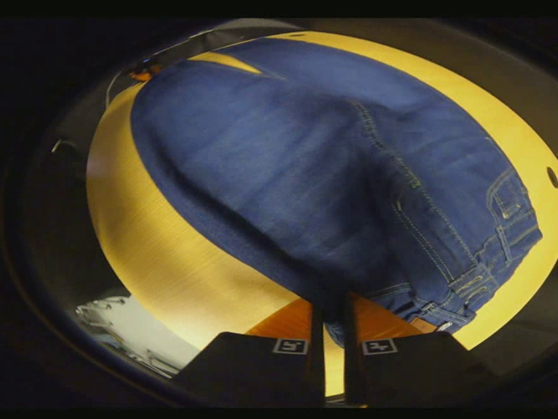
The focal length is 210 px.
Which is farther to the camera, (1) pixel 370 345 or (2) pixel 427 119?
(2) pixel 427 119

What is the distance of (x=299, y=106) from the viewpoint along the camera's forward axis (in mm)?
150

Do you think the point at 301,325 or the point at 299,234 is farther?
the point at 299,234

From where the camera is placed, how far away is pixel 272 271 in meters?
0.142

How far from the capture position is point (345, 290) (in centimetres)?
13.4

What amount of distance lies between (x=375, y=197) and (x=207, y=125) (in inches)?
6.33

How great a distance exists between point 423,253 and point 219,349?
0.158 metres

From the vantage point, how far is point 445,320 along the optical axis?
0.112m

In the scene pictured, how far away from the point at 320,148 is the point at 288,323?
0.135 metres

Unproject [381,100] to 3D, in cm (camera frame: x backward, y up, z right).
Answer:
(-14.5, 11.7, 8.6)

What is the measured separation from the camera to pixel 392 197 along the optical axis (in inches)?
5.44

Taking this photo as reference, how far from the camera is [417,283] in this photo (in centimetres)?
12.3

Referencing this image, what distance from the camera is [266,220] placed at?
0.492ft

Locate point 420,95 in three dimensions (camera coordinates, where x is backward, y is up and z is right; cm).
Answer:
(-13.4, 13.4, 12.7)

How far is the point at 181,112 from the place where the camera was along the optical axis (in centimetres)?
17.1

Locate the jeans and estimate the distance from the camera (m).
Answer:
(317, 174), 0.145 m

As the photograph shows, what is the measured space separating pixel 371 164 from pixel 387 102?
7.8 cm

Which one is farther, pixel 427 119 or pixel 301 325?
pixel 427 119

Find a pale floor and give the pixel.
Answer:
[113,316]
